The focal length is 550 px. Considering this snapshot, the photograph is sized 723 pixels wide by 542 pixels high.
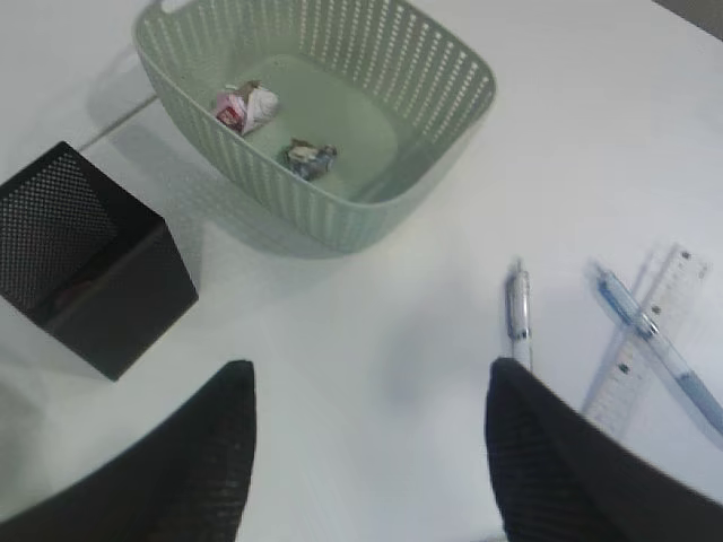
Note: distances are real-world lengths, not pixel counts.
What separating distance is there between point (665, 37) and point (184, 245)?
1.540 feet

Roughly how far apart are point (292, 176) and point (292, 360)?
0.12m

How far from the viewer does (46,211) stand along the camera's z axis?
0.973 feet

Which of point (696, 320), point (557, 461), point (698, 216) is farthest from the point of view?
point (698, 216)

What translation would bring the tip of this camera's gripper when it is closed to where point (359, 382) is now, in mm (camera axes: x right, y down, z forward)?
(-4, 51, 231)

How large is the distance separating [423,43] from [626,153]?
19.7cm

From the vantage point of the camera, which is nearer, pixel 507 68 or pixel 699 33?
pixel 507 68

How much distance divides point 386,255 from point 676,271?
213 mm

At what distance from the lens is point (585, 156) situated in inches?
17.69

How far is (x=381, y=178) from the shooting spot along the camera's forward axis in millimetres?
419

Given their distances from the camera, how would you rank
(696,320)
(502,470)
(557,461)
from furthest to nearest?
(696,320) → (502,470) → (557,461)

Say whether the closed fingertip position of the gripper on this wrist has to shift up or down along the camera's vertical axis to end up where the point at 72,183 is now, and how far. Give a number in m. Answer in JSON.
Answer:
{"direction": "up", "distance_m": 0.069}

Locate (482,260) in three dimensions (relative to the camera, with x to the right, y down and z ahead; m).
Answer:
(0.086, 0.006, 0.399)

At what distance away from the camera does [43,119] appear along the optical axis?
0.41 meters

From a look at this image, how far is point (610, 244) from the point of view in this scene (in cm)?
41.6

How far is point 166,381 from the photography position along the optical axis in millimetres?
339

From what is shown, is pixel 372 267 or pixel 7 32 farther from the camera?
pixel 7 32

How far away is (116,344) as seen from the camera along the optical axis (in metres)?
0.30

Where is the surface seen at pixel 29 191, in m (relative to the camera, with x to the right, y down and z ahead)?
(-0.165, -0.030, 0.279)

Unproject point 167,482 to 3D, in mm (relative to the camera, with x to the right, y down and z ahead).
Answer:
(-26, 30, 74)

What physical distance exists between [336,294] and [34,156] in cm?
23.4

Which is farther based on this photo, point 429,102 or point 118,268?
point 429,102

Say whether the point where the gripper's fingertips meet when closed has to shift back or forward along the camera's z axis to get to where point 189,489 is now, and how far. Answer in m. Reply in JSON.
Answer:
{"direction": "back", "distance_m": 0.041}

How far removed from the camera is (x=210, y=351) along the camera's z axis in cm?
35.0

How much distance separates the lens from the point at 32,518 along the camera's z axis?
65 millimetres

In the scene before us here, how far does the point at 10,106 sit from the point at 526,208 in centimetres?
38.9

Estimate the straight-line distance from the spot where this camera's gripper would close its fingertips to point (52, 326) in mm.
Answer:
182
